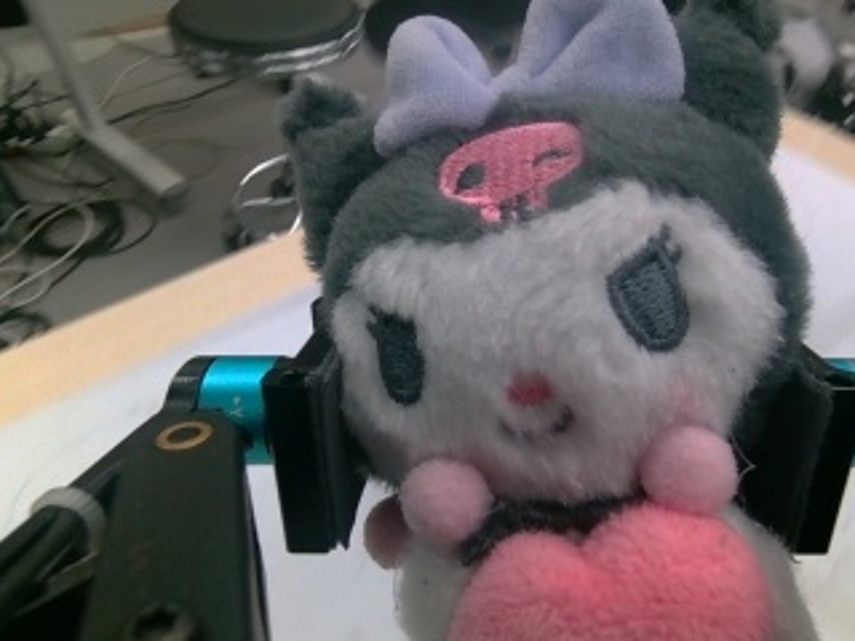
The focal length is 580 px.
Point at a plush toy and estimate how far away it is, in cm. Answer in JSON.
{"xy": [554, 247], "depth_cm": 7.2}
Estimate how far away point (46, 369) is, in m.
0.328
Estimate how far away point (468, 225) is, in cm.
7.5
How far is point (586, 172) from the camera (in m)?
0.074
